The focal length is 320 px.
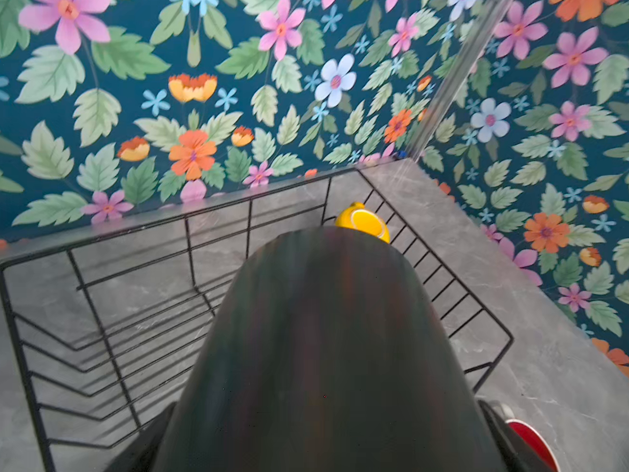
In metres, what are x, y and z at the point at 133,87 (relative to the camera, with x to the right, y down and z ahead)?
(-0.214, -0.166, 0.398)

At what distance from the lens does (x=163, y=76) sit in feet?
1.340

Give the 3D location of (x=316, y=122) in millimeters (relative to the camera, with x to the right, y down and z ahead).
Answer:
(4, -201, 611)

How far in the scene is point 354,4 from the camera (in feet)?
1.584

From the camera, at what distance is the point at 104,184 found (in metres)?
0.461

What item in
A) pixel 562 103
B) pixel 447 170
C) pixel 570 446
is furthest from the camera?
pixel 447 170

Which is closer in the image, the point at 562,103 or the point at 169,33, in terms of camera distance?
the point at 169,33

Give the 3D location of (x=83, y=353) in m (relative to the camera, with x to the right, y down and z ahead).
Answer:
(-0.253, 0.121, 0.371)

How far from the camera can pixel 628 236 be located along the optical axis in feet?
1.892

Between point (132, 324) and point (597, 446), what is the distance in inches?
27.18

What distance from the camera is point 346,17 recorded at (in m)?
0.493

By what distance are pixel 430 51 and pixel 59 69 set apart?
62.1 cm

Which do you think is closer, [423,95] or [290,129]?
[290,129]

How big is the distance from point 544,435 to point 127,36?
2.398ft

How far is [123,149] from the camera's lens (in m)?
0.442

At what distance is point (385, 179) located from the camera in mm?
748

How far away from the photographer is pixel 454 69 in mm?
727

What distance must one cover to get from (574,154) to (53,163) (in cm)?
85.5

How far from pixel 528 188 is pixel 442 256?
10.34 inches

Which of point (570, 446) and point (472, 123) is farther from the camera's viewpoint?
point (472, 123)

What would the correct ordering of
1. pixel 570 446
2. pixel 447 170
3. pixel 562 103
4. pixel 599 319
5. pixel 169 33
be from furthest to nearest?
pixel 447 170
pixel 599 319
pixel 562 103
pixel 570 446
pixel 169 33

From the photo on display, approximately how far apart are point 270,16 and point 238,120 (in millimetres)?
145

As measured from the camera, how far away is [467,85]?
0.739 meters
